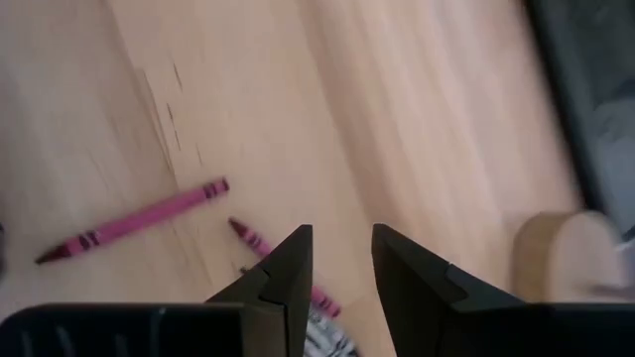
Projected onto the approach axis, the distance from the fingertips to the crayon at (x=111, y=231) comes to four centimetres.
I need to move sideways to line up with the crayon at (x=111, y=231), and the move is eleven centimetres left.
